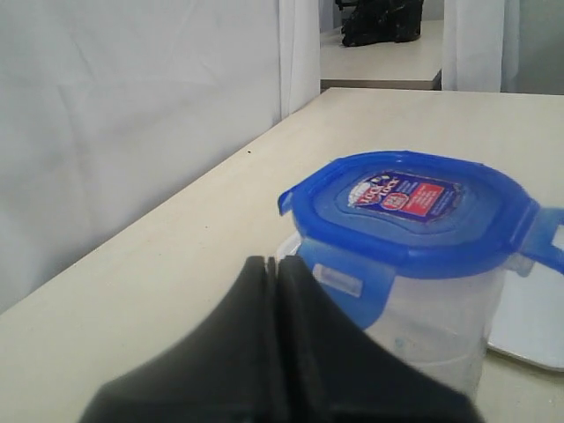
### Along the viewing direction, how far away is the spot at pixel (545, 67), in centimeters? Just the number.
94.6

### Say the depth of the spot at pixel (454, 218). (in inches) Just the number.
5.6

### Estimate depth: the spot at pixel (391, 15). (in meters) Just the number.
1.428

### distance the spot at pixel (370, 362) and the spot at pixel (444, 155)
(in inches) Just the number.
23.7

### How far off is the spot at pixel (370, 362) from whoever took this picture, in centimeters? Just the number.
6.7

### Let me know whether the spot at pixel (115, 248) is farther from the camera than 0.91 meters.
no

